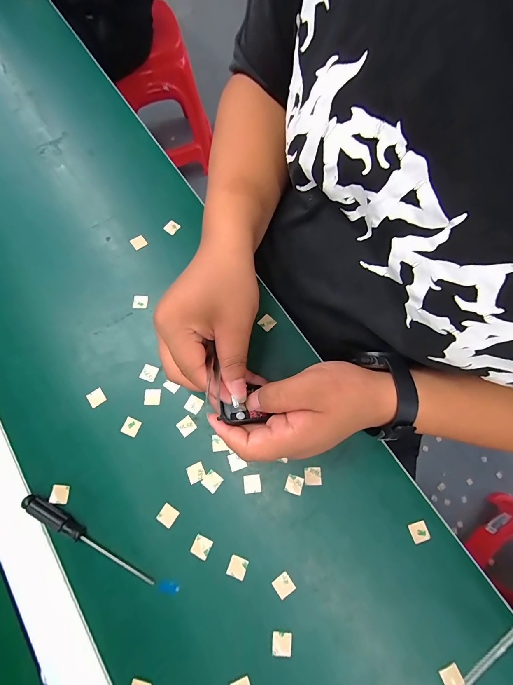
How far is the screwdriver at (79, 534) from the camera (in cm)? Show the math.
Edges: (21, 505), (155, 581)
Real size across the view ≈ 13.2 cm
Size in pixels = √((155 − 21)² + (581 − 505)²) = 154 px
Focal length ≈ 300 px
Depth = focal length × real size ÷ size in pixels = 300 × 13.2 ÷ 154 = 25.7 cm
